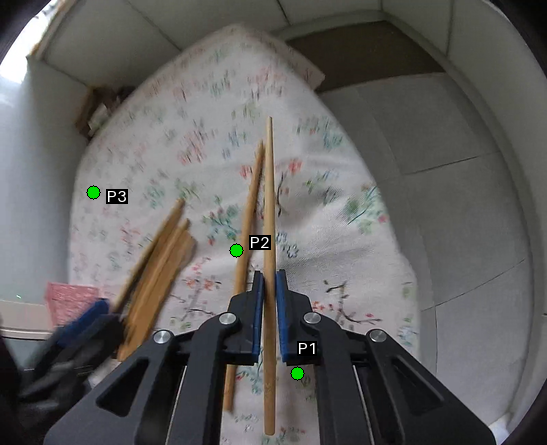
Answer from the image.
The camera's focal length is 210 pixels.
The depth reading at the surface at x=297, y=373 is 4.8 inches.
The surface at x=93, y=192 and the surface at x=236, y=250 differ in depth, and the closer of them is the surface at x=236, y=250.
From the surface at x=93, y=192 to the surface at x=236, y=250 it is 14.4 inches.
